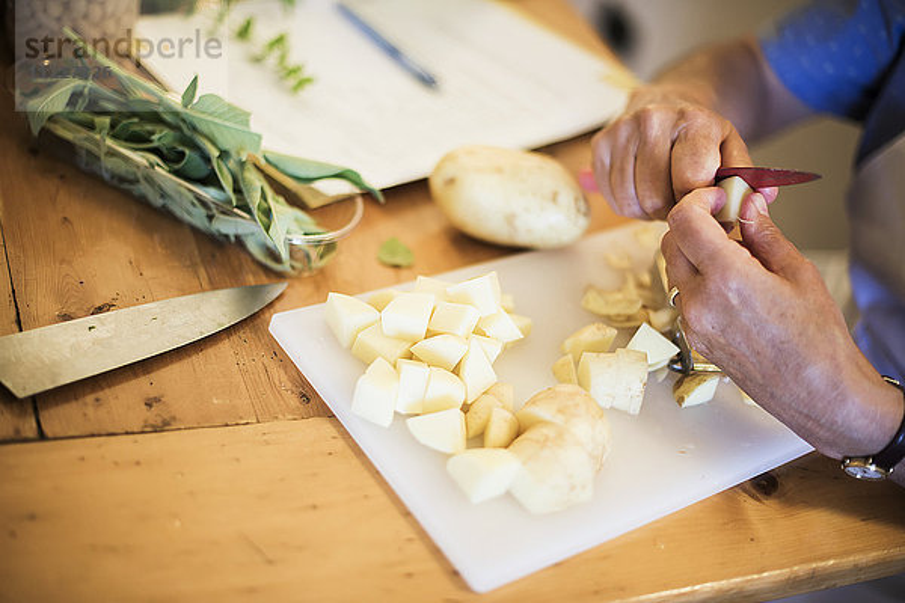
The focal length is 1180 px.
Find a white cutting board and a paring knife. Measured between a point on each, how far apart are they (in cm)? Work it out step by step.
White cutting board: at (637, 456), depth ~ 68.6 cm
Paring knife: at (723, 174), depth ~ 72.0 cm
Gap across the image ~ 17.7 cm
Depth gap = 72.0 - 68.6 = 3.4 cm
Straight-line distance = sqrt(gap across the image**2 + depth gap**2) = sqrt(17.7**2 + 3.4**2) = 18.0 cm
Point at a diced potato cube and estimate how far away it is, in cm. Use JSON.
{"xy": [483, 472], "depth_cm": 62.1}
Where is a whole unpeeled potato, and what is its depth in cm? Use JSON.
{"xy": [510, 196], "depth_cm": 80.4}
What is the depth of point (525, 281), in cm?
81.1
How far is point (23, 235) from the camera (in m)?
0.736
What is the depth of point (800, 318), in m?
0.654
